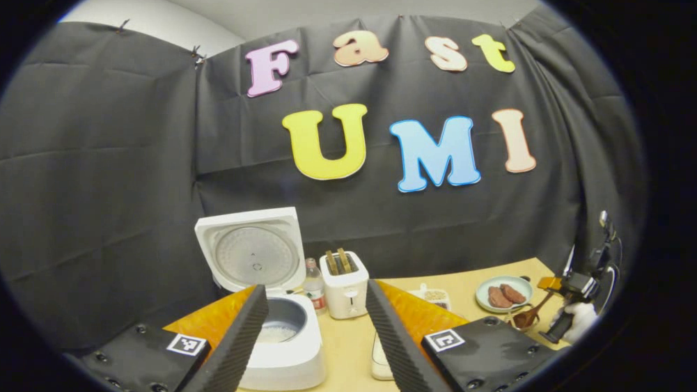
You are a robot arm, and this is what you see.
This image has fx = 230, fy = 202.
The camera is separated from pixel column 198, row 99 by 983 mm.
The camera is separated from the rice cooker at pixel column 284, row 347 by 325 mm.
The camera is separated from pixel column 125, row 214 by 556 mm.
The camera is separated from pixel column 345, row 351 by 445 mm.
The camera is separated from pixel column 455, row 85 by 814 mm.
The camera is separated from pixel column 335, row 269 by 671 mm.
